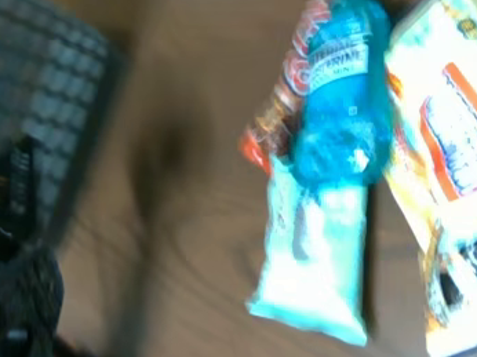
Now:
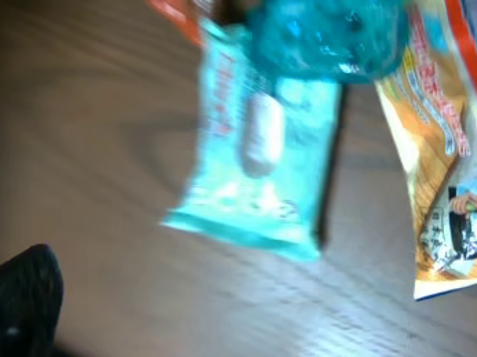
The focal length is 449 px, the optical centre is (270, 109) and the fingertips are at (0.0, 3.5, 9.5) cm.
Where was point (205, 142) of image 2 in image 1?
[271, 243]
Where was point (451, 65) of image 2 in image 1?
[423, 158]
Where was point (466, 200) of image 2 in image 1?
[448, 261]
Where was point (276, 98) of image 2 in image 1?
[320, 206]
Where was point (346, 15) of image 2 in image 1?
[341, 135]
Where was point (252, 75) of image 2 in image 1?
[300, 190]
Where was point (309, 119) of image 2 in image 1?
[346, 219]
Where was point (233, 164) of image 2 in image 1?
[290, 257]
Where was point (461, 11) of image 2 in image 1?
[425, 120]
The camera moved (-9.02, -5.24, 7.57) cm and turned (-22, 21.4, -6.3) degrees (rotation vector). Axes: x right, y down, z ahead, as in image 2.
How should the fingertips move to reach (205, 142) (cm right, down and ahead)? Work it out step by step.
Match in image 1: (271, 243)
Lens distortion: small
Without the rotation = (271, 243) rotated by (22, -21.4, 6.3) degrees = (91, 58)
Shift in x = 91 - 205 = -114 px
Pixels from centre = 91 - 270 = -179 px
Depth = (focal length * move right - pixels from centre * move ahead) / shift = (449 * (-9.02) - (-179) * 7.57) / (-114) = (-4049.98 - (-1355.03)) / (-114) = -2694.95 / (-114) = 23.6 cm
Right of the camera = (x - centre x) * depth / focal length = (205 - 270) * 23.6 / 449 = -3.4 cm
Down from the camera = (y - centre y) * depth / focal length = (142 - 109) * 23.6 / 449 = 1.7 cm
Offset = (right, down, depth) - fingertips = (-3.4, 1.7, 23.6) - (0.0, 3.5, 9.5) = (-3.4, -1.8, 14.1) cm
Is that point where the fingertips would close? no
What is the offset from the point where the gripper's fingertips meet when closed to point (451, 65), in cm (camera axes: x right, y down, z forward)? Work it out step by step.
Match in image 1: (423, 158)
Lens distortion: small
Without the rotation = (423, 158) rotated by (22, -21.4, 6.3) degrees = (253, -10)
Shift in x = 253 - 451 = -198 px
Pixels from centre = 253 - 270 = -17 px
Depth = (focal length * move right - pixels from centre * move ahead) / shift = (449 * (-9.02) - (-17) * 7.57) / (-198) = (-4049.98 - (-128.69)) / (-198) = -3921.29 / (-198) = 19.8 cm
Right of the camera = (x - centre x) * depth / focal length = (451 - 270) * 19.8 / 449 = 8.0 cm
Down from the camera = (y - centre y) * depth / focal length = (65 - 109) * 19.8 / 449 = -1.9 cm
Offset = (right, down, depth) - fingertips = (8.0, -1.9, 19.8) - (0.0, 3.5, 9.5) = (8.0, -5.4, 10.3) cm
Is that point where the fingertips would close? no
